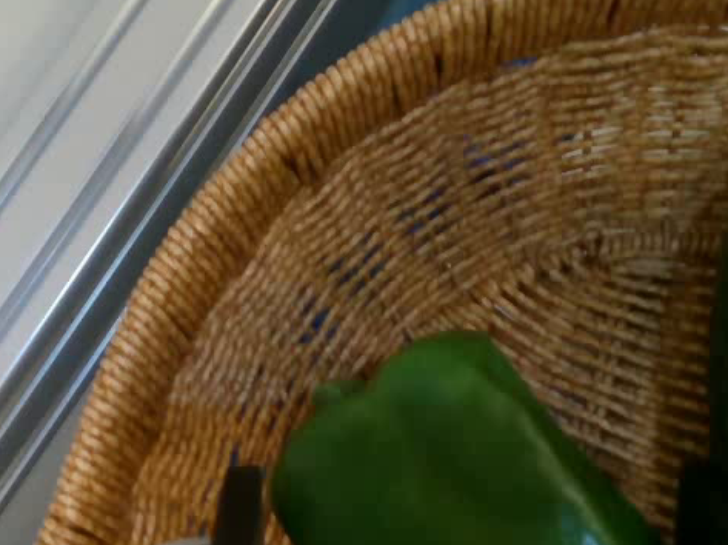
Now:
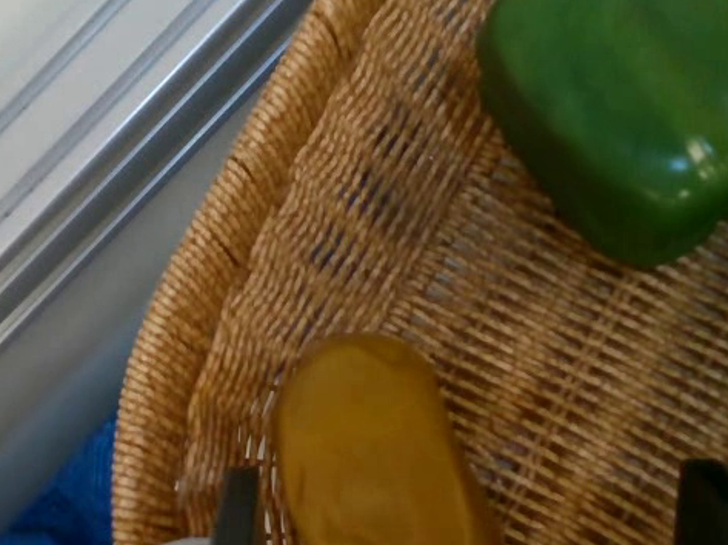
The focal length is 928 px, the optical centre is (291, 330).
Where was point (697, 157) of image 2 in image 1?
out of view
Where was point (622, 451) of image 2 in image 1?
out of view
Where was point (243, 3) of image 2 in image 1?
[17, 366]
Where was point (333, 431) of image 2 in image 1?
out of view
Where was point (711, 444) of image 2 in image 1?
out of view
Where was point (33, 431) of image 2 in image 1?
out of view
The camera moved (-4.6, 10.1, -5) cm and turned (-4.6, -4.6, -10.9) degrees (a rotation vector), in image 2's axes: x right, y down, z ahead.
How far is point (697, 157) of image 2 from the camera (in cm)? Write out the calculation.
Match in image 1: out of view, so can't triangulate
Estimated depth ≈ 23.1 cm
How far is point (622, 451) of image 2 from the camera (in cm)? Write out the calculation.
Match in image 1: out of view, so can't triangulate
Estimated depth ≈ 27.5 cm
